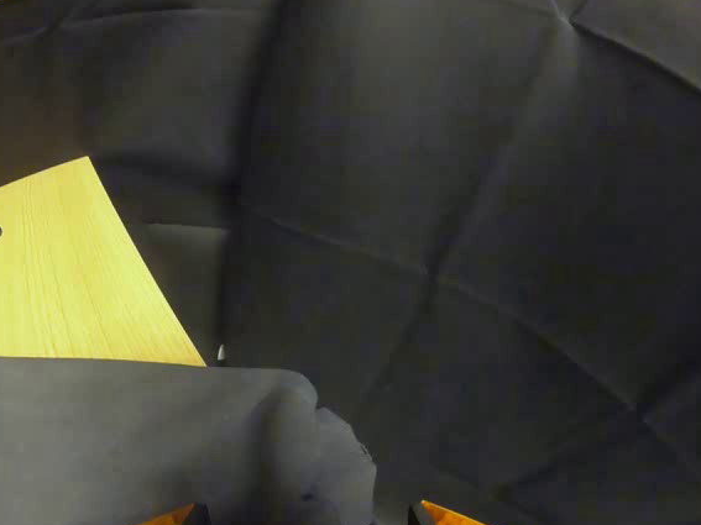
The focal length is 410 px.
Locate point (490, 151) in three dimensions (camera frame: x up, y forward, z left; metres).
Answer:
(0.120, 0.337, -0.128)

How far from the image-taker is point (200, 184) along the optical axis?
0.48 metres

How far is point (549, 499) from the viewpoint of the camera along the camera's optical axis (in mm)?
373

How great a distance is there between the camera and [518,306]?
360 mm

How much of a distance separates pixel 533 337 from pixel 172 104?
481 mm

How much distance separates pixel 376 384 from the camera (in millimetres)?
483

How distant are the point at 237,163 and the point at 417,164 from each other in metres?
0.23

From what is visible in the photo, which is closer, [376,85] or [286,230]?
[376,85]

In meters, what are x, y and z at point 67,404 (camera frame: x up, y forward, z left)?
(-0.069, 0.140, 0.133)

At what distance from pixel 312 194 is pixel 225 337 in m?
0.34

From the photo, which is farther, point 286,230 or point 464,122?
point 286,230

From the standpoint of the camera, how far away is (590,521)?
332mm

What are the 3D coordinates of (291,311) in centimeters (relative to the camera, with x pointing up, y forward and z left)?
(-7.3, 51.3, 7.8)

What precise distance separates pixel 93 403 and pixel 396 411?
0.41 meters

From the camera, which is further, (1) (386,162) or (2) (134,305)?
(1) (386,162)

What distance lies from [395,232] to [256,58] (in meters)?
0.28

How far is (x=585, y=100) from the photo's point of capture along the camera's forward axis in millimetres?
275

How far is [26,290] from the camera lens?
0.21 metres

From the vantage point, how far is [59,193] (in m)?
0.32

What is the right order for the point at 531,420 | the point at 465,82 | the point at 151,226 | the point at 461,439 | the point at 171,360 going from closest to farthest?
the point at 171,360 → the point at 465,82 → the point at 531,420 → the point at 461,439 → the point at 151,226

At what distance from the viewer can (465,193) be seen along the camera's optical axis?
36.0 centimetres

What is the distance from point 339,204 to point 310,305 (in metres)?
0.15

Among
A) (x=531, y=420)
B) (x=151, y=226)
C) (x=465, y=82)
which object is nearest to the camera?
(x=465, y=82)
